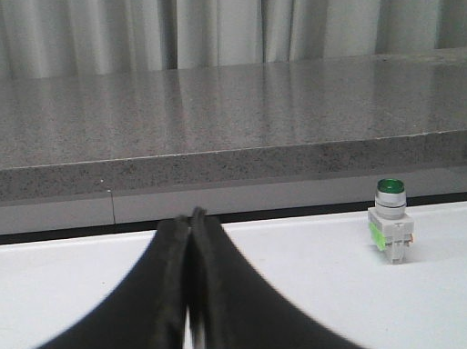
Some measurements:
In camera coordinates, the green-capped white push-button switch has a depth of 436 mm.
From one end to the other, the green-capped white push-button switch is roughly 86 mm.
